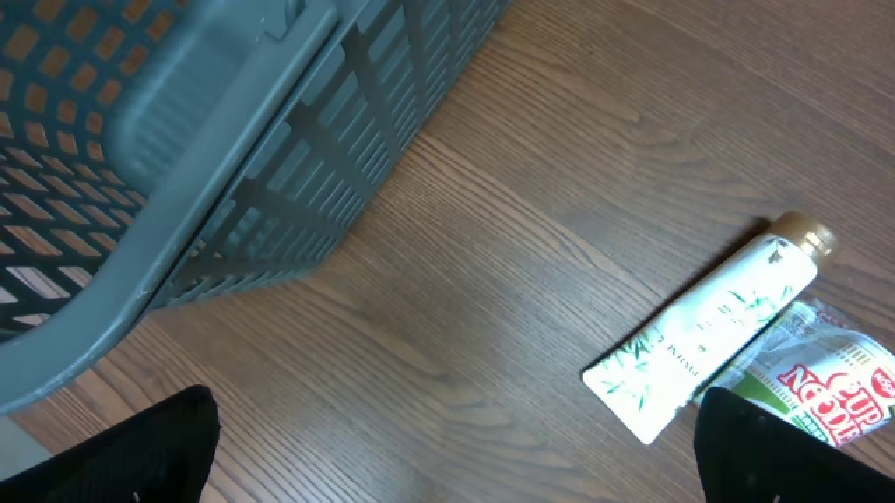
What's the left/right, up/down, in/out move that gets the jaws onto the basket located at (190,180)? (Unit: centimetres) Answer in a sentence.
The move is 7.9cm left, 3.1cm up and 6.3cm forward.

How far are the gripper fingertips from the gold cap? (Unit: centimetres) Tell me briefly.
Close to 37.2cm.

